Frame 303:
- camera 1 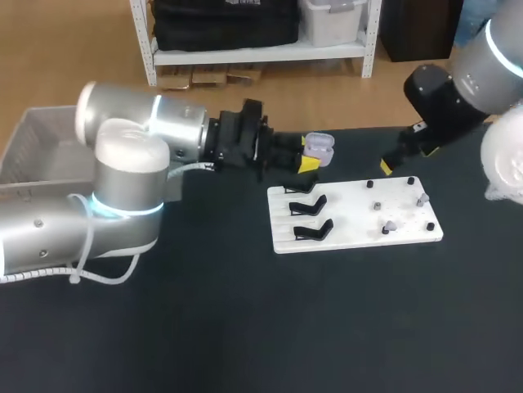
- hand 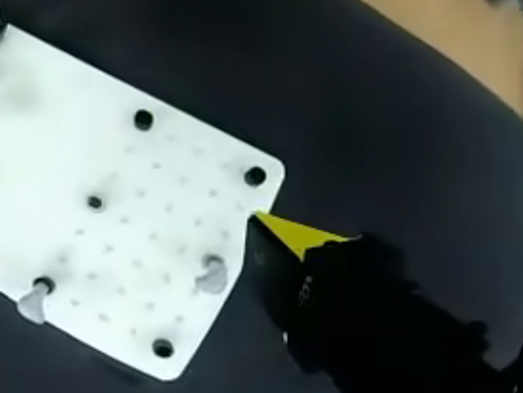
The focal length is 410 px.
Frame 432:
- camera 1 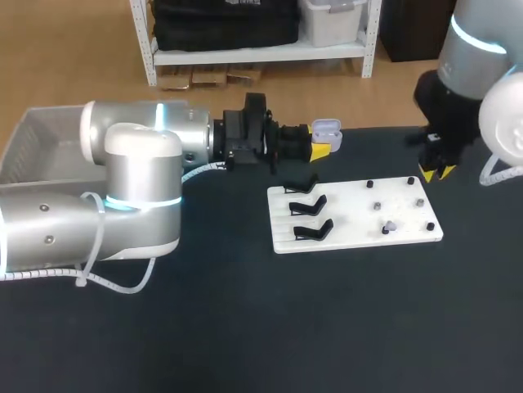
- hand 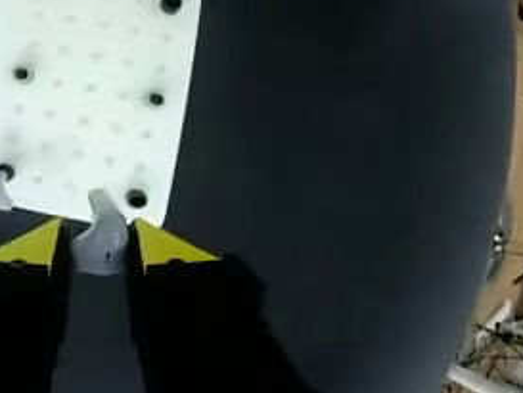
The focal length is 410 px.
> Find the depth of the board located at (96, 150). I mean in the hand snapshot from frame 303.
Approximately 23.7 cm
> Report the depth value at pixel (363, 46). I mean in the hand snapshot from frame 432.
Approximately 29.8 cm
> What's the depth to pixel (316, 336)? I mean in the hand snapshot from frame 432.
Approximately 32.0 cm
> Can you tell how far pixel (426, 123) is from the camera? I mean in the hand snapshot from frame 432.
Approximately 33.4 cm
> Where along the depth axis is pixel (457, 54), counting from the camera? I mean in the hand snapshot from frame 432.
Approximately 34.7 cm
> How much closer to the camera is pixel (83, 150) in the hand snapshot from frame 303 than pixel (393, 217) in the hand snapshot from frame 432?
9.6 cm
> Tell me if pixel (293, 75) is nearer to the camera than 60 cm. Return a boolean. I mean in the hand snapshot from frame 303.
True
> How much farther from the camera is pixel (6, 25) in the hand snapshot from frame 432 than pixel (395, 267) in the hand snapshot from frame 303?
10.4 cm
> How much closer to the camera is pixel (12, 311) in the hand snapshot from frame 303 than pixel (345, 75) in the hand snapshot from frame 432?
7.8 cm
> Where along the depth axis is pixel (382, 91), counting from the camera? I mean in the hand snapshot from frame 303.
Approximately 32.3 cm
